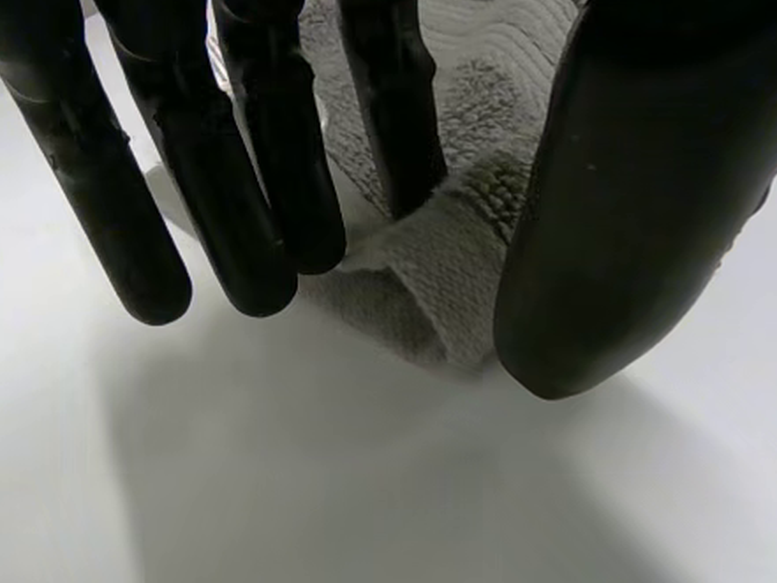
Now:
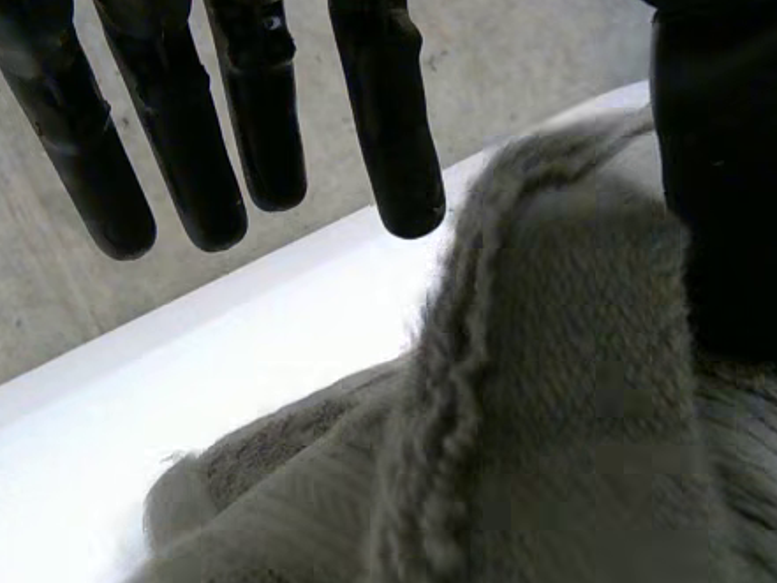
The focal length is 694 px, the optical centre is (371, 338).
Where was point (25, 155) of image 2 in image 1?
out of view
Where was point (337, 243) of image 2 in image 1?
out of view
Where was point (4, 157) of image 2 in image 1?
out of view
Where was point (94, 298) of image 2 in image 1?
out of view
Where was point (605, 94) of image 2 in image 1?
out of view
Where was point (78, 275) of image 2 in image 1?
out of view
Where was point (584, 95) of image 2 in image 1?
out of view
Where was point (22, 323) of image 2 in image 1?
out of view
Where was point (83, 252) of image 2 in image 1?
out of view
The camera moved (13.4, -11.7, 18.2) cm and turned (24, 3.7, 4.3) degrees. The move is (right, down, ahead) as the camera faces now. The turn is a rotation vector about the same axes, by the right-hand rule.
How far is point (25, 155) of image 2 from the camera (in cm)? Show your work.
In image 1: out of view, so can't triangulate
Depth by eye ≈ 53.7 cm
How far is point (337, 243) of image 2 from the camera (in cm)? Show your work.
In image 1: out of view, so can't triangulate
Depth by eye ≈ 58.0 cm
